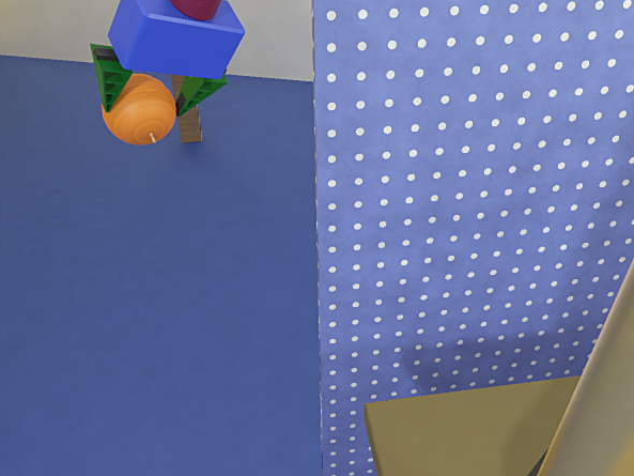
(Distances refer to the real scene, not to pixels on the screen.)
Operator: Estimate the distance that separates the spot at 48,274 and the spot at 577,154. Tell me briefly.
Robot: About 158.0 cm.
Operator: Kindly provide the distance between the spot at 616,434 and the spot at 552,275. Tell me briefly.
Robot: approx 70.9 cm
Operator: Depth estimate for the spot at 48,274, please. Tell me briefly.
Robot: Around 189.2 cm.
Operator: Please estimate how far the spot at 156,56 lies from the spot at 73,329. Tell me briefly.
Robot: roughly 134.3 cm
Operator: Which one is farther, camera-wise: the spot at 156,56 or the spot at 73,329? Tell me briefly.
Robot: The spot at 73,329, it's more distant.
Operator: How far does the spot at 382,451 lie from the point of view of this shot? Tell me briefly.
Robot: The spot at 382,451 sits about 60.1 cm away.
Operator: What is the range offset of the spot at 552,275 behind the spot at 616,434? Tell me briefly.
Robot: The spot at 552,275 is 67.0 cm farther back.
Operator: Distance of the spot at 577,154 from camera < 210 cm?
Robot: yes
